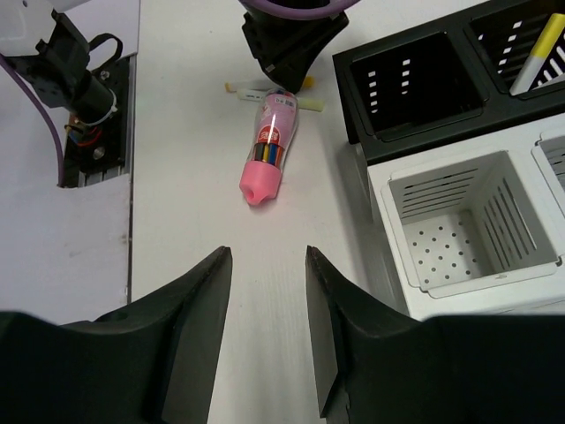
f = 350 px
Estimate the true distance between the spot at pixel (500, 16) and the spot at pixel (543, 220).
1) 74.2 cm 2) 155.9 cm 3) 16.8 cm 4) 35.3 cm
3)
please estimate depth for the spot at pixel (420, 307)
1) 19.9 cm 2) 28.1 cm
1)
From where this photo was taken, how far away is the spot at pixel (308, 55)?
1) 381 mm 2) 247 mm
1)
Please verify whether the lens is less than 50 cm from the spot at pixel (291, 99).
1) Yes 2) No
1)
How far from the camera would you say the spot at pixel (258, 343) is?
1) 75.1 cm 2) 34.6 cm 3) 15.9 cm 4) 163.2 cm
2)
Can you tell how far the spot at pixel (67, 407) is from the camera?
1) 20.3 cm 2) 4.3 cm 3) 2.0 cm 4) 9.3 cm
2)
